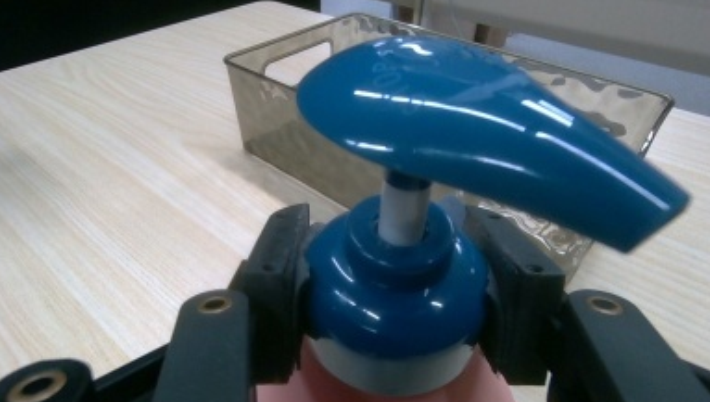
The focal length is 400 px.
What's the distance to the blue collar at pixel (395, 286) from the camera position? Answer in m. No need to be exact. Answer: That's 0.07 metres.
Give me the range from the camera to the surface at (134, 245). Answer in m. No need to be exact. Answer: 0.25 metres or so.
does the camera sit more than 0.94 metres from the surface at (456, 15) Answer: yes
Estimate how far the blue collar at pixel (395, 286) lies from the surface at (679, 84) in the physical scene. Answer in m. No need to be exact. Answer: I'd say 2.25 metres.
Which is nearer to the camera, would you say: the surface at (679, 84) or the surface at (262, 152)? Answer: The surface at (262, 152), by the look of it.
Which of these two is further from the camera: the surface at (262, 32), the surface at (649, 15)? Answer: The surface at (649, 15) is further away.
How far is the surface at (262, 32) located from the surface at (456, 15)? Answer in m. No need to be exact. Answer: I'd say 1.28 metres.
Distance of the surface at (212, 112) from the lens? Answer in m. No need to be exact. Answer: About 0.38 metres from the camera.
